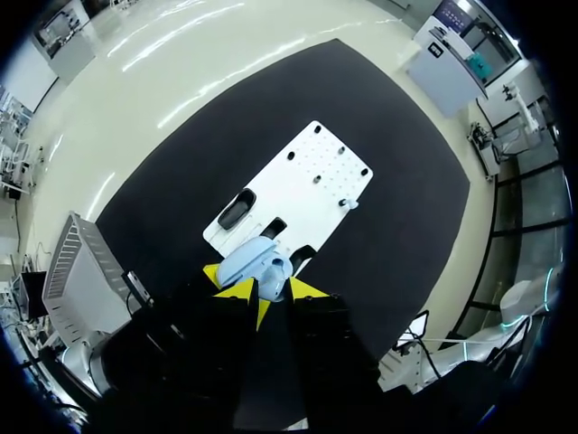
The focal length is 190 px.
Estimate the real-world distance between the surface at (169, 140) and the case at (257, 260). (Unit: mm) Format: JSON
=> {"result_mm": 323}
How far back from the lens is the case at (257, 260)? (Unit: mm) Format: JSON
=> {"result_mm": 118}
In three-dimensional space, how far apart are the surface at (285, 359) and the surface at (405, 297)? (Unit: mm) Format: JSON
=> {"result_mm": 279}
Find the depth of the surface at (169, 140). (Unit: mm) Format: JSON
=> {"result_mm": 310}
which one is more distant the surface at (328, 131) or the surface at (285, 359)
Format: JSON
=> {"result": "surface at (328, 131)"}
Is it the surface at (198, 107) or the surface at (237, 245) that's closer to the camera? Format: JSON
=> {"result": "surface at (237, 245)"}
Determine the distance from the surface at (237, 245) to the surface at (244, 185). (Unit: mm) Format: JSON
=> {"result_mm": 98}
Q: distance between the surface at (198, 107) and the surface at (328, 131)? (Unit: mm) Format: JSON
=> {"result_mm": 278}
